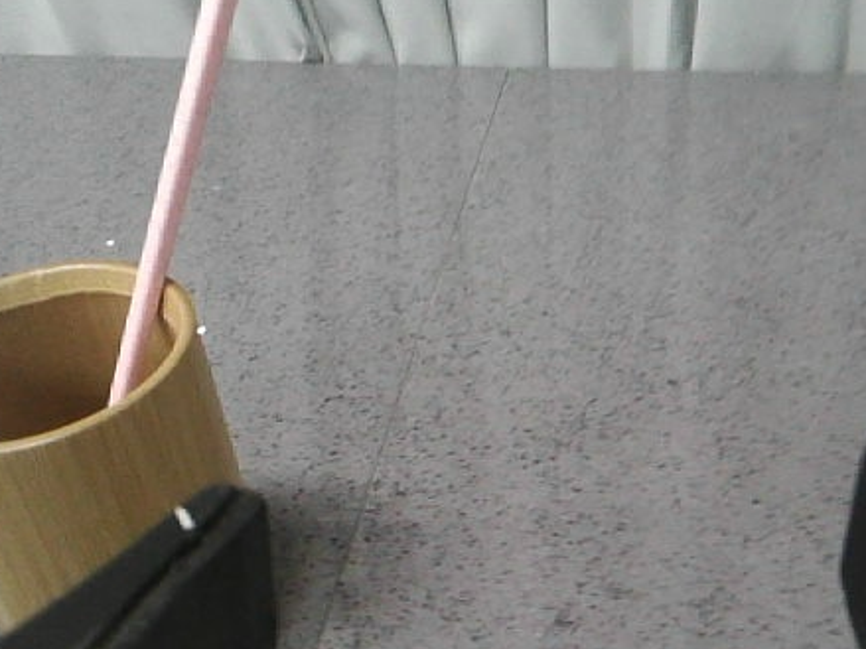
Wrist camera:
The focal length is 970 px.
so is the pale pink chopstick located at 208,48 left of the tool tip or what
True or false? true
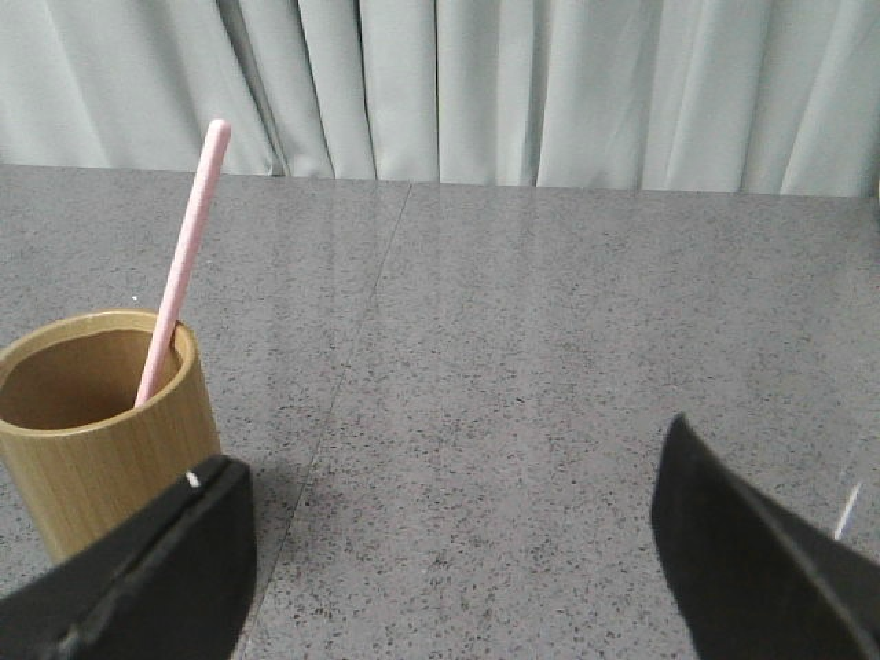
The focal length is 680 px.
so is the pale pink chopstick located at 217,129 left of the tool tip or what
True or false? true
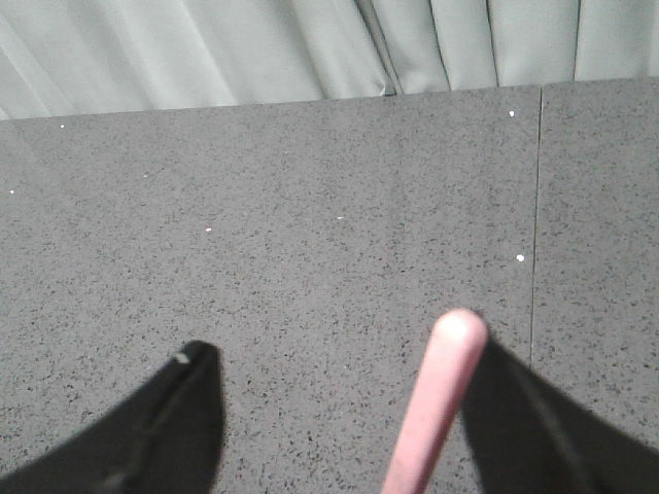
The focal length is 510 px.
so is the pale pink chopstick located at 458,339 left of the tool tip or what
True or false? false
